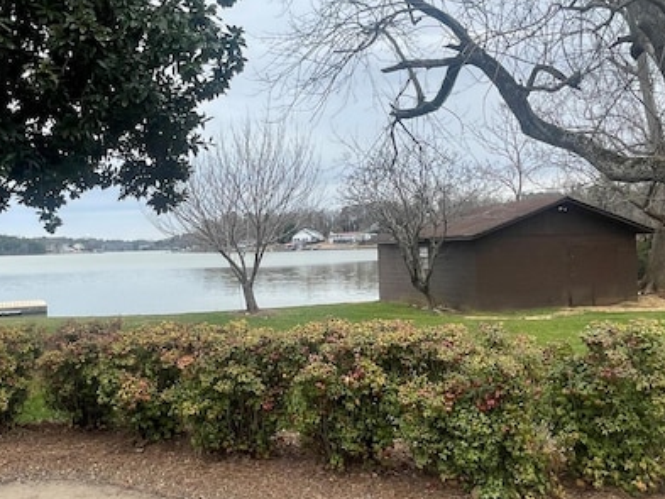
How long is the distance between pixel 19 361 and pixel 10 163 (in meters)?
2.54

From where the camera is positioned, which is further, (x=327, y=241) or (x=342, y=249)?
(x=342, y=249)

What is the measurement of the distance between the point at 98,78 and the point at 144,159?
2843mm

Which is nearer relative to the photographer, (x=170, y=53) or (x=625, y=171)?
(x=170, y=53)

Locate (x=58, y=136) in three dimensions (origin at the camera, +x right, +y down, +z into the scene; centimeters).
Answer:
(-314, -130, 693)

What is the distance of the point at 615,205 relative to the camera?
94.4ft

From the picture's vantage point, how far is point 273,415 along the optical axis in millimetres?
4187

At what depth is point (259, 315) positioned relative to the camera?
637 inches

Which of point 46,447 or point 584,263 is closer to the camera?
point 46,447

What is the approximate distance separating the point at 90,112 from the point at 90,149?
80 cm

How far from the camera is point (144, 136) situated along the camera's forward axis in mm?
8541

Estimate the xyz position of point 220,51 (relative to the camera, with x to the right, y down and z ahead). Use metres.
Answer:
(-1.31, -2.30, 7.16)

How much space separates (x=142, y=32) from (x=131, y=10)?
0.25 metres

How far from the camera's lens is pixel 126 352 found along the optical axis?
15.4 ft

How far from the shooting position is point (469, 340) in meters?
4.22

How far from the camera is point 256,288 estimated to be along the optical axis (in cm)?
2554

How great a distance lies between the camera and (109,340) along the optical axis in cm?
496

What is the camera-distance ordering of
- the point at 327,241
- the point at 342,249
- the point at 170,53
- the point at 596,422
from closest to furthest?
the point at 596,422
the point at 170,53
the point at 327,241
the point at 342,249

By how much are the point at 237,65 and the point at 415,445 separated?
226 inches

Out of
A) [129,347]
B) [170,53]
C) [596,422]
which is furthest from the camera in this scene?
[170,53]

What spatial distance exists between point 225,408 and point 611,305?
19609 millimetres

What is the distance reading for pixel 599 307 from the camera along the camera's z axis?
20.8m

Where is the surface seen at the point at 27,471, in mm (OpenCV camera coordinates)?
(-2148, 1561, 4275)
